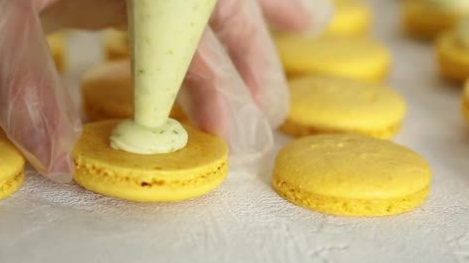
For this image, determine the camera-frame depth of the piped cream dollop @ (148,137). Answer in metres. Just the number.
0.354

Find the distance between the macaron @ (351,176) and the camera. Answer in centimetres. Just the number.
35.9

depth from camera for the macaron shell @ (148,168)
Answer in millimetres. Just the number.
344

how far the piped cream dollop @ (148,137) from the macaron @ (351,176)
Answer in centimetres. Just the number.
6.0

